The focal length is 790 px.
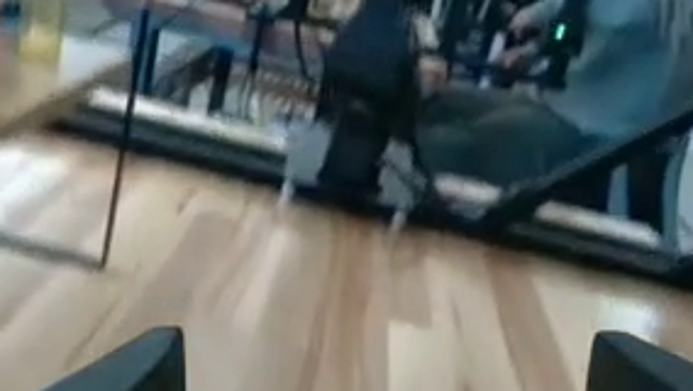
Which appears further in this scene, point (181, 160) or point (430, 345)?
point (181, 160)

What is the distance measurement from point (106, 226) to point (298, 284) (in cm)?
15.2

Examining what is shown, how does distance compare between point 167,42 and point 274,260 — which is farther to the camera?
point 167,42

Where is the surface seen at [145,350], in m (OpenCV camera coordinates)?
(-0.024, 0.019, 0.094)

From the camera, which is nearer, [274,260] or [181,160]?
[274,260]

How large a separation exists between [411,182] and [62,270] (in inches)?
14.19

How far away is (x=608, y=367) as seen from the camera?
0.10 metres

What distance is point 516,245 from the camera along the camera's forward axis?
761 mm

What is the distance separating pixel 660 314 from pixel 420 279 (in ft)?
0.75

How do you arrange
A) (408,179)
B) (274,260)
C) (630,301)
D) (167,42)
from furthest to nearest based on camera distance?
(167,42)
(408,179)
(630,301)
(274,260)

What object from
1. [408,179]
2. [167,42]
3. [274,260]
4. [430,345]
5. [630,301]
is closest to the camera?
[430,345]

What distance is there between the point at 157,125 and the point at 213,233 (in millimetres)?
218

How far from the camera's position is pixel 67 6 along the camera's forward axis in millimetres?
428

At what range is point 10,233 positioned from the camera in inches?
21.44

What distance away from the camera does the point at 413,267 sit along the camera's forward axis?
66.3 cm

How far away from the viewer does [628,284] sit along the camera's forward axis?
0.75m

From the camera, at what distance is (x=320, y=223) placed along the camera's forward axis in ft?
2.31

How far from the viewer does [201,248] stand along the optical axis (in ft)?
1.97

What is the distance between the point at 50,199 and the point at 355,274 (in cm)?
24.6

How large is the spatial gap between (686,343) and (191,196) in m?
0.44

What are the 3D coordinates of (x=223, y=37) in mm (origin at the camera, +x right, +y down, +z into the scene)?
(-275, -350, 1777)

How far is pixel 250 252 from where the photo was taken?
611 millimetres

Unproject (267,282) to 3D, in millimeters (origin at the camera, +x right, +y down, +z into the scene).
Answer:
(-58, 63, 573)
